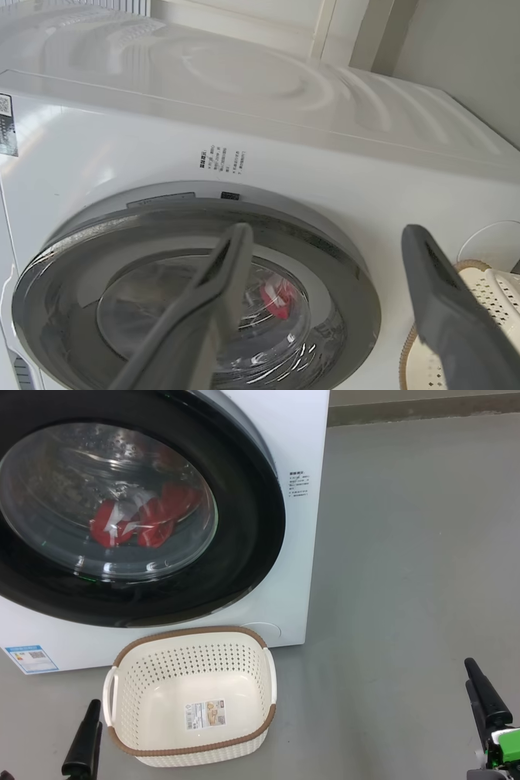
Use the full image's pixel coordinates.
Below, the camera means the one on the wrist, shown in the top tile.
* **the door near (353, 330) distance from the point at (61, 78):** 49.2 cm
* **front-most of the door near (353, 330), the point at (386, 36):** the door near (353, 330)
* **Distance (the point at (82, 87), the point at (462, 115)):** 64.9 cm
